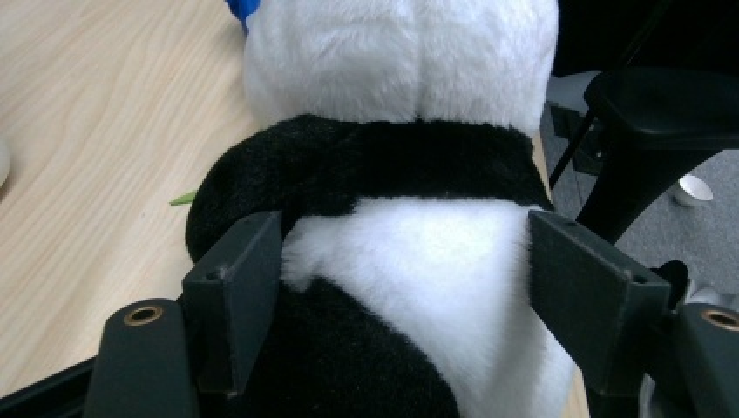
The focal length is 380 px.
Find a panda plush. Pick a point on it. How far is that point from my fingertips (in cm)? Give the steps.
Where the fingertips would meet: pixel (401, 234), depth ≈ 11.4 cm
Panda plush: pixel (396, 84), depth ≈ 12.7 cm
Ahead = object depth − fingertip depth = 12.7 − 11.4 = 1.3 cm
Right of the fingertips ≈ -0.1 cm
Down from the fingertips ≈ -4.9 cm
Straight-line distance = √(ahead² + right² + down²) = √(1.3² + (-0.1)² + (-4.9)²) = 5.1 cm
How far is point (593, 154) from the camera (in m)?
1.421
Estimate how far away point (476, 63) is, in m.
0.126
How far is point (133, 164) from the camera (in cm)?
25.6
